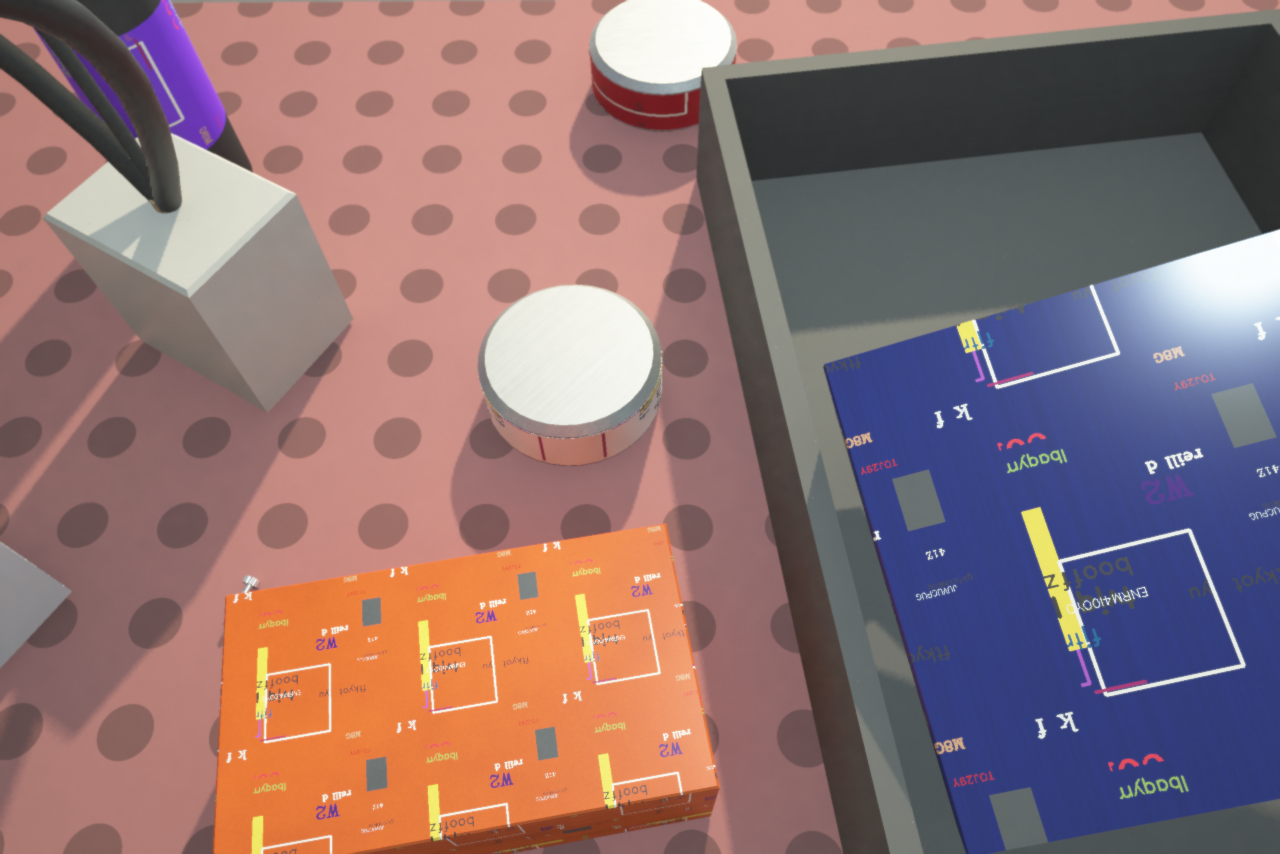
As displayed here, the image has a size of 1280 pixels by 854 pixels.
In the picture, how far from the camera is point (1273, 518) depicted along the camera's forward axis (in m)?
0.29

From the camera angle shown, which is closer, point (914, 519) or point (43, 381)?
point (914, 519)

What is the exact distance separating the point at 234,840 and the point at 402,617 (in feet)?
0.29

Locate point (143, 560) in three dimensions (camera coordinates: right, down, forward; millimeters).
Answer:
(-222, 60, 428)

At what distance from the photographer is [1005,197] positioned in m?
0.52

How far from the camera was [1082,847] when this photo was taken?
1.181 ft

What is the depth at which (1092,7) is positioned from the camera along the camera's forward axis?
23.93 inches

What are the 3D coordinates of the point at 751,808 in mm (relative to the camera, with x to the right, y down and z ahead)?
(43, 148, 371)

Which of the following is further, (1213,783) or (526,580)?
(526,580)

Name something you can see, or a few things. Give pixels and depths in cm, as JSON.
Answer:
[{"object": "box", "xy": [463, 705], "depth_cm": 33.0}]

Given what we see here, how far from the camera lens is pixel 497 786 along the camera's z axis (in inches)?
12.47

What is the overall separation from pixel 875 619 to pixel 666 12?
367mm

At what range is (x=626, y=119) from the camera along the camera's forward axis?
1.812 ft

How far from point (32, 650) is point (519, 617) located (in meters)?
0.23

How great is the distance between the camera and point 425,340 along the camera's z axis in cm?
48.6

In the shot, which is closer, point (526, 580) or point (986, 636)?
point (986, 636)

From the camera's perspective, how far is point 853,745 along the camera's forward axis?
32.5cm

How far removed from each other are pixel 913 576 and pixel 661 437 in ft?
0.56
